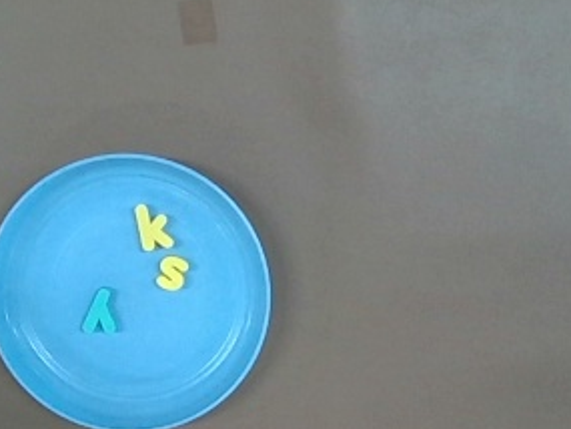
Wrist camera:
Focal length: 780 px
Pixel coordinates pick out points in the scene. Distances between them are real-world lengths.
point 373,37 / point 489,393 distance ... 27.9 centimetres
distance from camera to point 189,355 ... 55.9 centimetres
estimated depth of point 475,49 ... 56.7 centimetres
